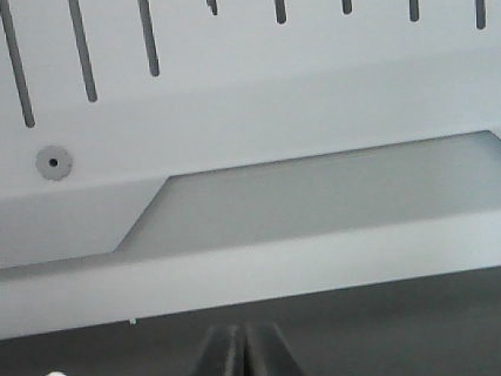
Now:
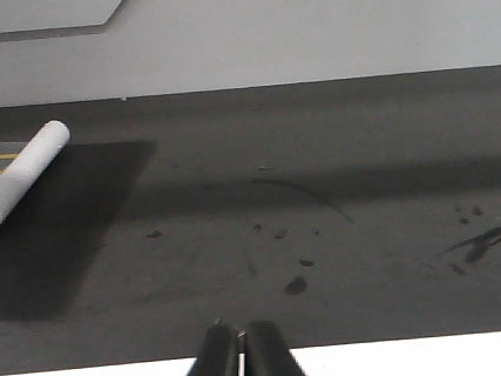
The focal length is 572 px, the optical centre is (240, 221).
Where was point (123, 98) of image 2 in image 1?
[132, 320]
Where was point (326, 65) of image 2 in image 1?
[344, 273]
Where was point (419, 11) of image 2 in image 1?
[435, 215]
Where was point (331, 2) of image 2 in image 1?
[343, 214]
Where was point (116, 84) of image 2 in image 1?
[125, 307]
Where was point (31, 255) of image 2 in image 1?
out of view
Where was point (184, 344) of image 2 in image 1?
out of view
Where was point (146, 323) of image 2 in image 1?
out of view
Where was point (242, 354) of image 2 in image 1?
on the gripper
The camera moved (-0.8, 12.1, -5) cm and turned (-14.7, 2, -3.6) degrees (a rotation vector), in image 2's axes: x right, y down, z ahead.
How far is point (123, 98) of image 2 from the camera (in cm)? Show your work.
Match in image 1: (132, 320)
Lens distortion: small
Without the rotation = (132, 320) rotated by (14.7, -2, 3.6) degrees = (111, 165)
Disparity in y = 165 − 98 = 67 px
Pixels from centre = 165 − 221 = -56 px
Depth = (focal length × move down − pixels from centre × move ahead) / disparity = (572 × 12.1 − (-56) × (-5)) / 67 = (6921.2 − 280) / 67 = 6641.2 / 67 = 99.1 cm
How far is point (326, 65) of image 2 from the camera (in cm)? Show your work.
Match in image 1: (344, 273)
Lens distortion: small
Without the rotation = (344, 273) rotated by (14.7, -2, 3.6) degrees = (325, 131)
Disparity in y = 131 − 65 = 66 px
Pixels from centre = 131 − 221 = -90 px
Depth = (focal length × move down − pixels from centre × move ahead) / disparity = (572 × 12.1 − (-90) × (-5)) / 66 = (6921.2 − 450) / 66 = 6471.2 / 66 = 98.0 cm
